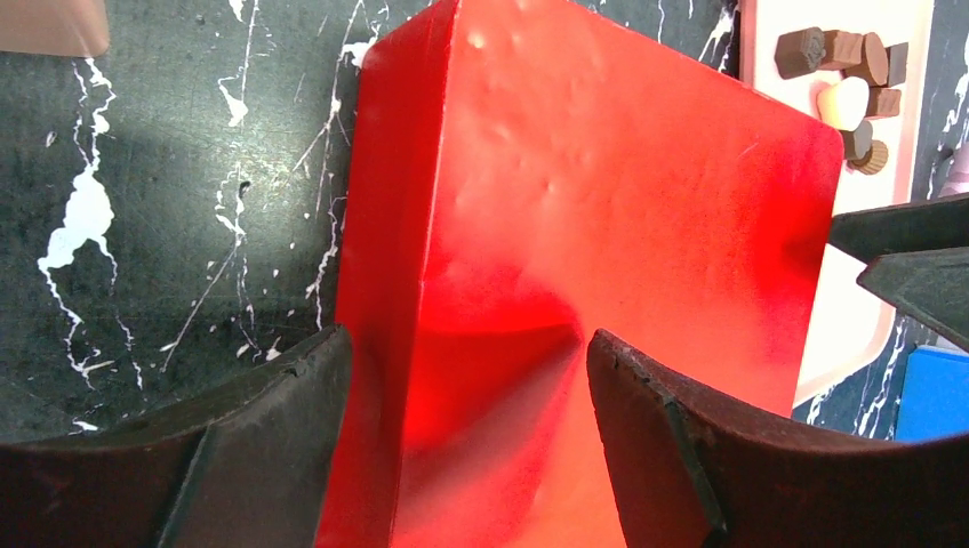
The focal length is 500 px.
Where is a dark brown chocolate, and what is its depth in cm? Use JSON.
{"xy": [799, 54], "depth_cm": 27.7}
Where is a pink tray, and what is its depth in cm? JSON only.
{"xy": [853, 319], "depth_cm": 39.5}
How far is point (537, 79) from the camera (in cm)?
12.6
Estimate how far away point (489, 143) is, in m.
0.12
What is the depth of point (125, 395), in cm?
14.8
